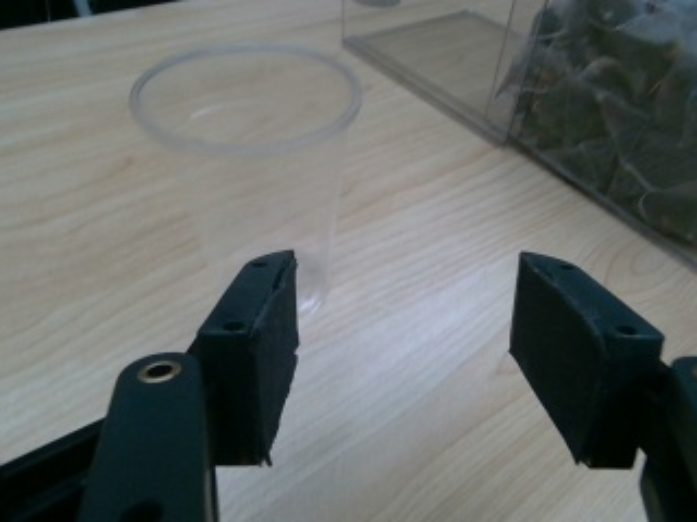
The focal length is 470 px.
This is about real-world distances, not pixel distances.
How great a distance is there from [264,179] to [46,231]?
15.8cm

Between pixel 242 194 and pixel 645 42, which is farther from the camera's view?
pixel 645 42

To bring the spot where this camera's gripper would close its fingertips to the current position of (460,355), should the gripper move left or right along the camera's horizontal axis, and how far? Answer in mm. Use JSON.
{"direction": "right", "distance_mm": 34}

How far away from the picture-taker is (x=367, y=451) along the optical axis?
0.166 m

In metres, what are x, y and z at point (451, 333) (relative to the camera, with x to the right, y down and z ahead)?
(0.044, 0.031, 0.201)

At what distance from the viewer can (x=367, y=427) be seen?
17.1 cm

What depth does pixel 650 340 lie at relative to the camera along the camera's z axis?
67 mm

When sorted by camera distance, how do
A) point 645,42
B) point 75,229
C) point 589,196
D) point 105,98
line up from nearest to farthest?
point 645,42 → point 75,229 → point 589,196 → point 105,98

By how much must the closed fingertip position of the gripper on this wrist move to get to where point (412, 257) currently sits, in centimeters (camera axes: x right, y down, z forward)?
(1.9, -0.9, 11.7)

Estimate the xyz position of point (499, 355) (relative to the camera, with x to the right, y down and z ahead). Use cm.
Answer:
(6.3, 3.9, 19.4)

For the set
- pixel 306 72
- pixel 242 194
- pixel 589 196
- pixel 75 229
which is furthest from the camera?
pixel 589 196

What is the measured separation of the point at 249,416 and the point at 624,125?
0.240m

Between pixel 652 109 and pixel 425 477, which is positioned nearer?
pixel 425 477

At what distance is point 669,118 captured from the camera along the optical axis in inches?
8.41

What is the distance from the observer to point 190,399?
0.205 feet

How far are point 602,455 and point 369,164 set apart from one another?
22.8 cm

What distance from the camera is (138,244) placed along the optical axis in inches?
9.08

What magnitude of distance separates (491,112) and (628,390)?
25.4 centimetres

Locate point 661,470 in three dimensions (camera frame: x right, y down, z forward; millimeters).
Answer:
(44, 30, 65)

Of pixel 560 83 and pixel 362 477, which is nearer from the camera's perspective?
pixel 362 477

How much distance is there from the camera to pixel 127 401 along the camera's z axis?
2.46 inches

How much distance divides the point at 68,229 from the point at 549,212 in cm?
25.0

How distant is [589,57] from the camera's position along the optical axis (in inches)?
9.32

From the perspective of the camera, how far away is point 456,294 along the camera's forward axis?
0.705 ft

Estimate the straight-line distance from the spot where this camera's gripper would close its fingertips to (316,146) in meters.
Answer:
0.051

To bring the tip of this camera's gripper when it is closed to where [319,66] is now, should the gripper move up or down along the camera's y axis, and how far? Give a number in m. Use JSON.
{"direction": "up", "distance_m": 0.074}

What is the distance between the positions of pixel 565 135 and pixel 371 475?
21.1cm
